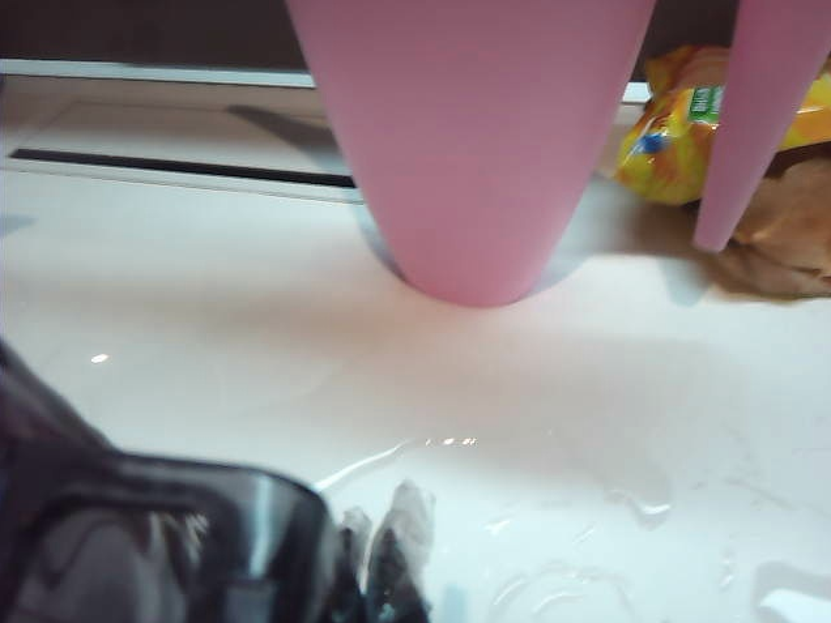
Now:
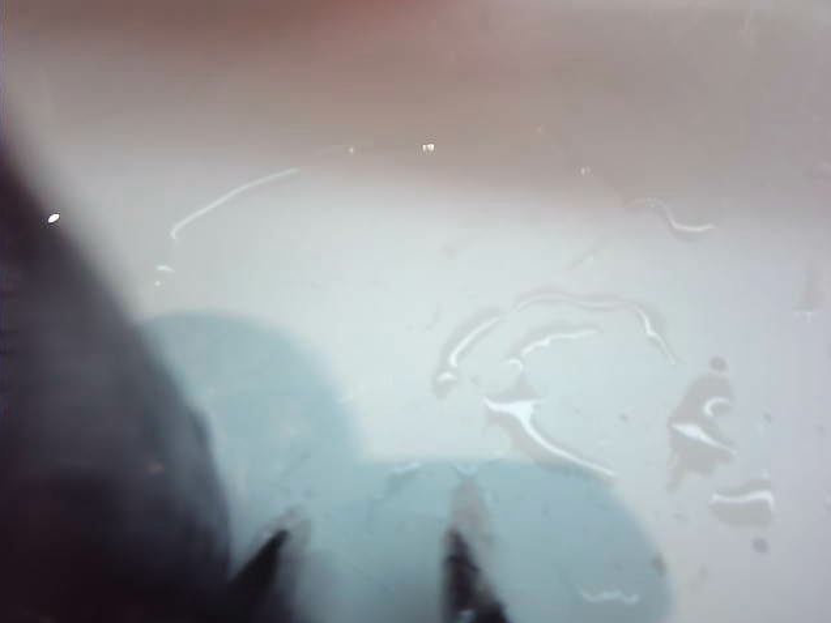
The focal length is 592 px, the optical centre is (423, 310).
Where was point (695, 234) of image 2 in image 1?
[654, 523]
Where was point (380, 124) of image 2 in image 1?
[446, 422]
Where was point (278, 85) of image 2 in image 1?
[377, 386]
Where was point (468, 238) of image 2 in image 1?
[505, 517]
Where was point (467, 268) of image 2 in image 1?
[505, 541]
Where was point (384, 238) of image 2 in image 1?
[450, 514]
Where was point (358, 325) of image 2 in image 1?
[435, 582]
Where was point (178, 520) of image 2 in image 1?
out of view
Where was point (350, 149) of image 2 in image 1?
[426, 441]
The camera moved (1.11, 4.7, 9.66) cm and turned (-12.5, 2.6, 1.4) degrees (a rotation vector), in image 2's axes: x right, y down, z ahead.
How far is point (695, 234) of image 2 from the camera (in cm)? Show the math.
In image 1: (654, 523)
Lens distortion: small
Corrected for the turn = (654, 523) rotated by (12.5, -2.6, -1.4) degrees = (616, 379)
Disparity in y = 379 - 234 = 145 px
Pixels from centre = 379 - 310 = 69 px
Depth = (focal length × move down - pixels from centre × move ahead) / disparity = (592 × 4.7 - 69 × 9.66) / 145 = (2782.4 - 666.54) / 145 = 2115.86 / 145 = 14.6 cm
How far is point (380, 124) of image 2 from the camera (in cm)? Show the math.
In image 1: (446, 422)
Lens distortion: small
Corrected for the turn = (446, 422) rotated by (12.5, -2.6, -1.4) degrees = (420, 291)
Disparity in y = 291 - 124 = 167 px
Pixels from centre = 291 - 310 = -19 px
Depth = (focal length × move down - pixels from centre × move ahead) / disparity = (592 × 4.7 - (-19) × 9.66) / 167 = (2782.4 - (-183.54)) / 167 = 2965.94 / 167 = 17.8 cm
